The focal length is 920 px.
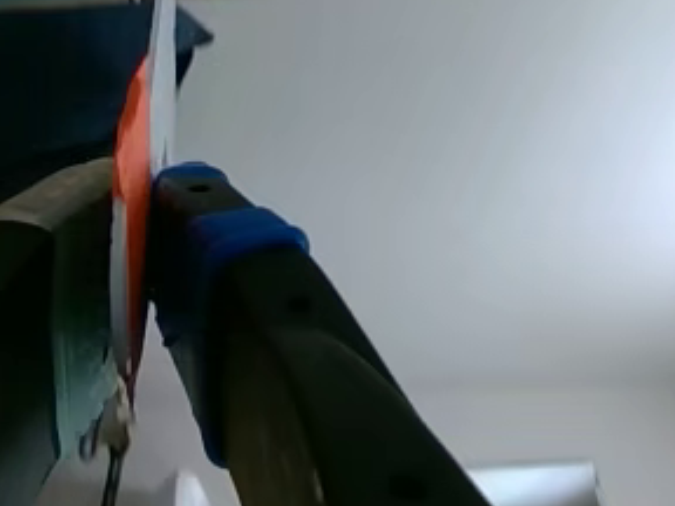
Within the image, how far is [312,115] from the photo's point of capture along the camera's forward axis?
153.2cm

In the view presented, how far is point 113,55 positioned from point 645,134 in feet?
4.23

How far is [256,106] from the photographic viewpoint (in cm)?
150.3

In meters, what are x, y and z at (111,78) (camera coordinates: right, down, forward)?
(-0.136, -0.105, 0.534)

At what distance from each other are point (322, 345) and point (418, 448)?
0.01 metres

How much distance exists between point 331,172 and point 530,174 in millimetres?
365

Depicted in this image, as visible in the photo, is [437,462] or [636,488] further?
[636,488]

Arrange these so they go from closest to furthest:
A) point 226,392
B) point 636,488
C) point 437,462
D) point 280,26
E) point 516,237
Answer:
point 437,462, point 226,392, point 280,26, point 516,237, point 636,488

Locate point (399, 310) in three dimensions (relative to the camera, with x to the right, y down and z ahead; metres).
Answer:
(0.139, 0.130, 2.187)

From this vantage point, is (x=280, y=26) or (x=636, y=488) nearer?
(x=280, y=26)

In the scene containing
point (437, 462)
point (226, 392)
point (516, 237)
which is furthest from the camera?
point (516, 237)

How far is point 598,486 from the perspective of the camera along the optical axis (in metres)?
2.57

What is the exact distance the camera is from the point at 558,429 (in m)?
2.61

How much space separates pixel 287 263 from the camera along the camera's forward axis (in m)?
0.10

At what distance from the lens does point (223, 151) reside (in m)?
1.61

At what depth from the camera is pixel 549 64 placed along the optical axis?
1.45 metres

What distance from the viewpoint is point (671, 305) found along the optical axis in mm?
2225

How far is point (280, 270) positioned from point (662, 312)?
7.488 feet

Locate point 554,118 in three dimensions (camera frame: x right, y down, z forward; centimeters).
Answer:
(36.1, -22.9, 157.8)

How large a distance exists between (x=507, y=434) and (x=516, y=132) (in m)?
1.23

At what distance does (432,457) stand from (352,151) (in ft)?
5.15

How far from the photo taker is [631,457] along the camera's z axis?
2592 millimetres

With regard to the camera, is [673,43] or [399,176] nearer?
[673,43]
